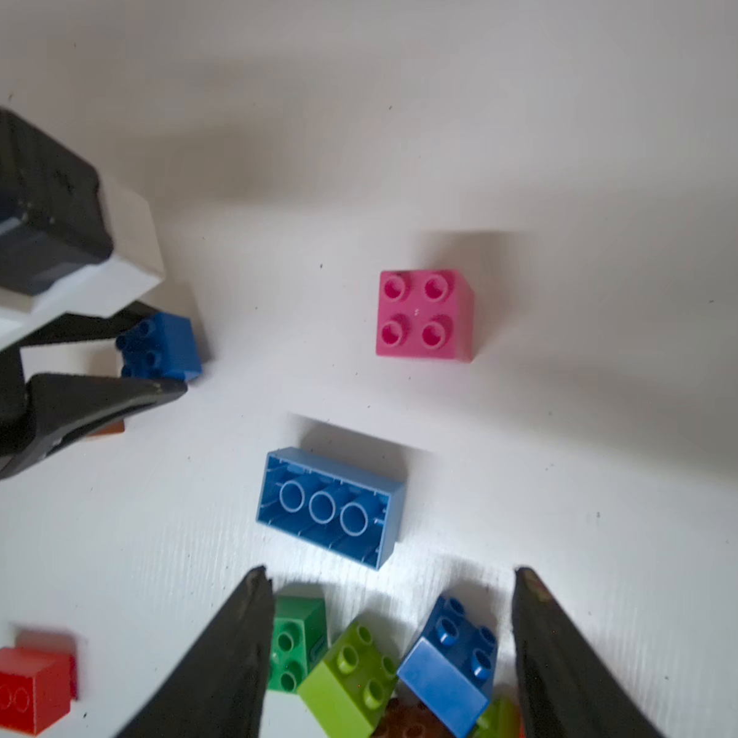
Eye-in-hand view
**In image coordinates where x increases rightward, what sign, positive or negative, does the horizontal displacement from the long blue brick at pixel (x=329, y=505) to the small blue brick at pixel (x=158, y=348) have?
A) positive
B) negative**
B

**Which way would you flick the small blue brick at pixel (x=158, y=348), right or left from the camera's view, to shrink its gap to the long blue brick at pixel (x=329, y=505)?
A) right
B) left**
A

